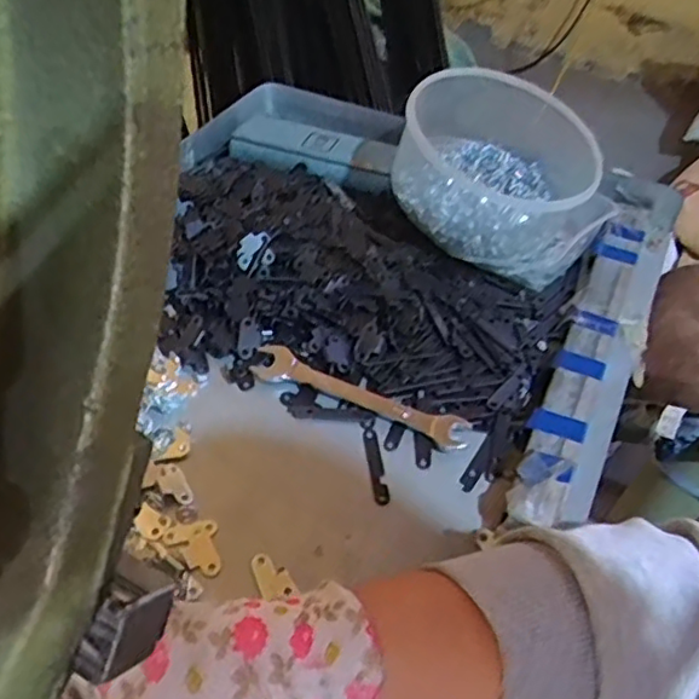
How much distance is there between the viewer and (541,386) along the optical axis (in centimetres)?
46.0

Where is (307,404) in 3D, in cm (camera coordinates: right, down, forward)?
(-2.6, 3.5, 45.6)

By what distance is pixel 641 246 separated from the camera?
1.897ft

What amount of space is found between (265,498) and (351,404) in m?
0.083

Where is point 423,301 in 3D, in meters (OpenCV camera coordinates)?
(0.053, -0.034, 0.511)

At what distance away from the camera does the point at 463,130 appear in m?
0.628

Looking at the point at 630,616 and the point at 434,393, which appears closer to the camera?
the point at 630,616

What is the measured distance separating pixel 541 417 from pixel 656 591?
5.68 inches

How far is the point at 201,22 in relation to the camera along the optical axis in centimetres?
162.9

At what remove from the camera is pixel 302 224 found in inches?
22.06

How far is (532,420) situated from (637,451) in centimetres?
104.3

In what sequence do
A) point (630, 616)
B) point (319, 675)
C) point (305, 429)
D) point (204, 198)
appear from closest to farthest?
point (319, 675) → point (630, 616) → point (305, 429) → point (204, 198)

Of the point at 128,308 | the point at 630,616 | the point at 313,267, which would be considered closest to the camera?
the point at 128,308

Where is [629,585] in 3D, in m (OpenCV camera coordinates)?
(0.115, 0.097, 0.298)

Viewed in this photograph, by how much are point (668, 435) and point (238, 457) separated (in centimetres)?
66.8

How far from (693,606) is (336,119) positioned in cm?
53.9

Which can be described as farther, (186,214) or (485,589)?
(186,214)

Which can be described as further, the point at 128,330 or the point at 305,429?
the point at 305,429

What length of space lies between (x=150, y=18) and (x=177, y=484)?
330 mm

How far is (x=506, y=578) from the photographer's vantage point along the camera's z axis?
299 millimetres

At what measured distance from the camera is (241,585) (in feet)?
1.232

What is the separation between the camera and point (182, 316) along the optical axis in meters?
0.499

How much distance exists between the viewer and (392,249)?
0.554m
